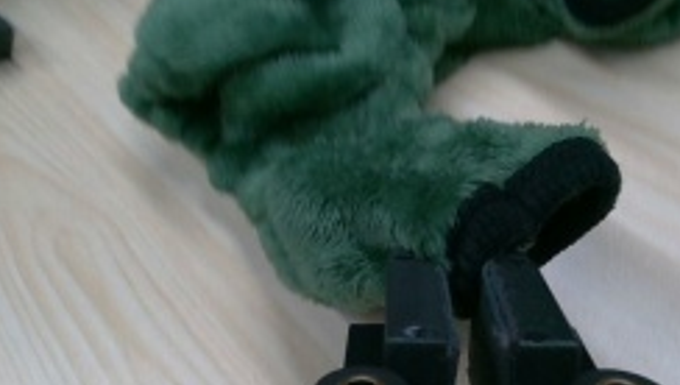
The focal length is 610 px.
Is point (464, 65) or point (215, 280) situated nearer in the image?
point (215, 280)

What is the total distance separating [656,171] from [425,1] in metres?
0.09

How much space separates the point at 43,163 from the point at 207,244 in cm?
8.0

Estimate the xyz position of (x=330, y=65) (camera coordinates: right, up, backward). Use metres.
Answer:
(-0.002, 0.034, -0.168)

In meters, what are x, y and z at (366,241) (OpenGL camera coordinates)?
(0.005, -0.009, -0.111)

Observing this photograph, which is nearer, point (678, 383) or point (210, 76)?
point (678, 383)

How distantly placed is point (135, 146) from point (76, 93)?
0.151ft

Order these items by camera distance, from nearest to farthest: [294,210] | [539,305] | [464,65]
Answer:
1. [539,305]
2. [294,210]
3. [464,65]

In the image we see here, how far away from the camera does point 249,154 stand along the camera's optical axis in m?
0.17

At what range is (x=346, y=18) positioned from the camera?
181mm

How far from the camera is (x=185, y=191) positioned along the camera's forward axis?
0.21 meters

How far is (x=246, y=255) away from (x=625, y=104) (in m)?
0.13

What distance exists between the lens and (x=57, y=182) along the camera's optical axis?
221mm

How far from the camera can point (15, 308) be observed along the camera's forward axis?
0.622ft

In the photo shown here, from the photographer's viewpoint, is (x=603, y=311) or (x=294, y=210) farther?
(x=603, y=311)

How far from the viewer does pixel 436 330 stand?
74 millimetres

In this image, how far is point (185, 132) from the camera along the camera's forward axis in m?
0.19

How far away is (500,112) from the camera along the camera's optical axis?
7.90 inches

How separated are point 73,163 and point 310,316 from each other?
0.371 feet

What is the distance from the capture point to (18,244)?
206 mm

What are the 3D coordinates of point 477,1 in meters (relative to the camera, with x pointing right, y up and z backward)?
(0.046, 0.063, -0.204)

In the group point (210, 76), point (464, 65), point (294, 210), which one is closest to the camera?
point (294, 210)

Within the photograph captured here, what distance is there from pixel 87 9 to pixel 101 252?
0.14 meters
